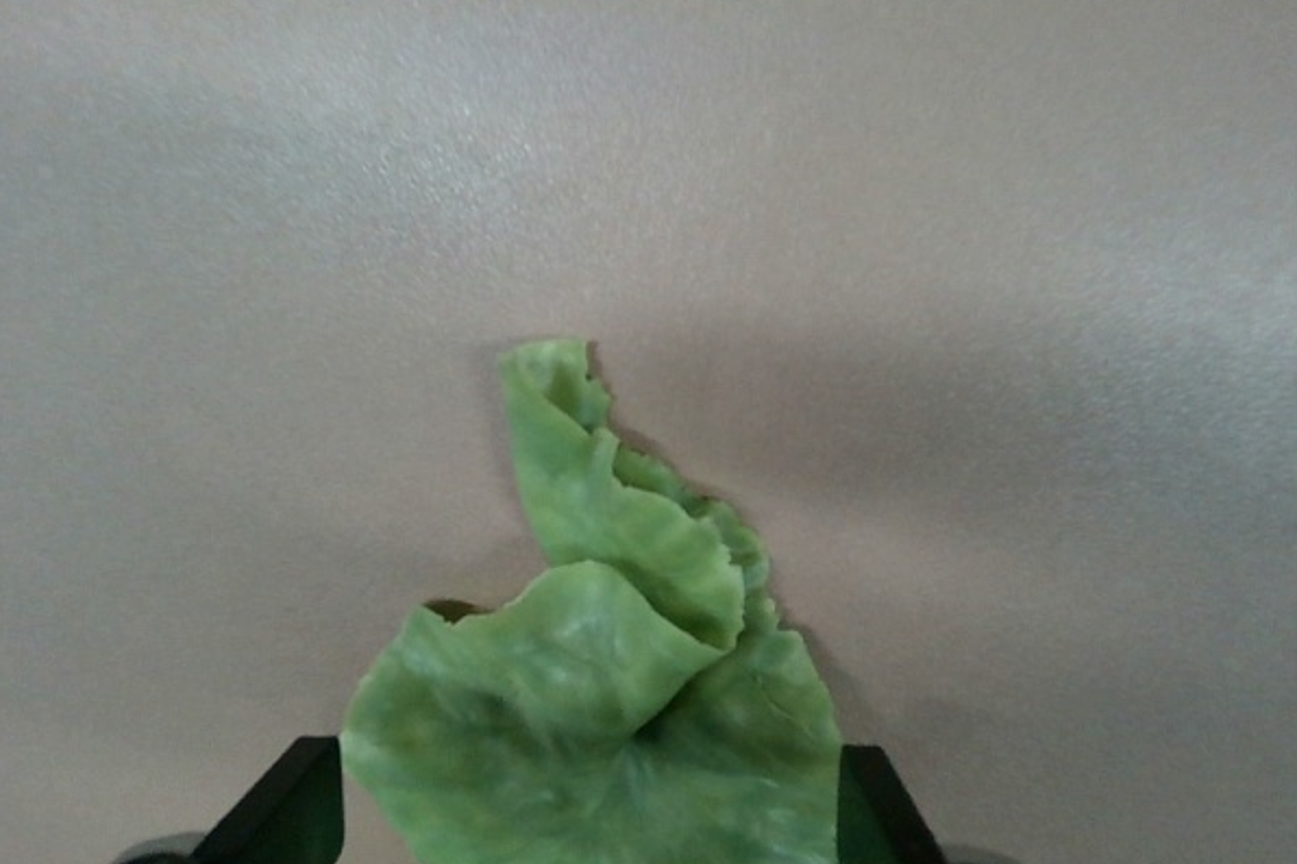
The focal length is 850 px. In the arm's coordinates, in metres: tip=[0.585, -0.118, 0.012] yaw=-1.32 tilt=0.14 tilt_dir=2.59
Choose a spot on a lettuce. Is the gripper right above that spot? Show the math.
Lettuce: at (593, 764)
Where the gripper would land: (598, 760)
Gap right in the image: about -0.002 m
Gap up in the image: about -0.003 m
Image right, in the arm's axes = (cos(yaw), sin(yaw)) = (cos(-1.32), sin(-1.32)) = (0.248, -0.969)
Image up, in the arm's axes = (-sin(yaw), cos(yaw)) = (0.969, 0.248)
Move = gap right * image right + gap up * image up = -0.002 * (0.248, -0.969) + (-0.003) * (0.969, 0.248) = (-0.003, 0.001) m
Goal = tip + move = (0.585, -0.118) + (-0.003, 0.001) = (0.582, -0.117) m
Length of the move = sqrt((-0.003)^2 + 0.001^2) = 0.003 m
Lined up (within 0.02 m)? 0.003 < 0.02, so yes
